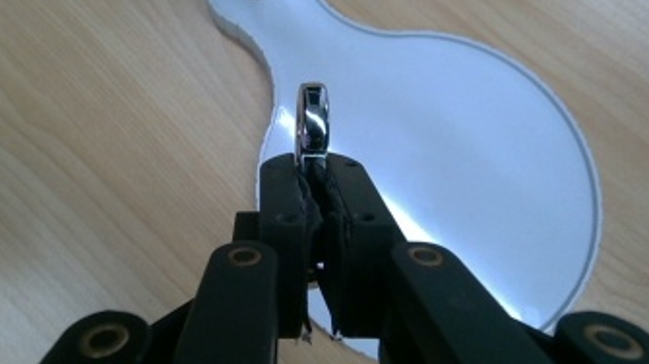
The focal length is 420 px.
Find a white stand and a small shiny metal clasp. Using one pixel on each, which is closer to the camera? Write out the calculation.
White stand: pixel (460, 130), depth ≈ 21.6 cm
Small shiny metal clasp: pixel (314, 105), depth ≈ 10.3 cm
Comparison: 10.3 < 21.6
Answer: small shiny metal clasp
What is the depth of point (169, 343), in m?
0.064
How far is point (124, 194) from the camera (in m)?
0.225
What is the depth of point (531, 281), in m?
0.199
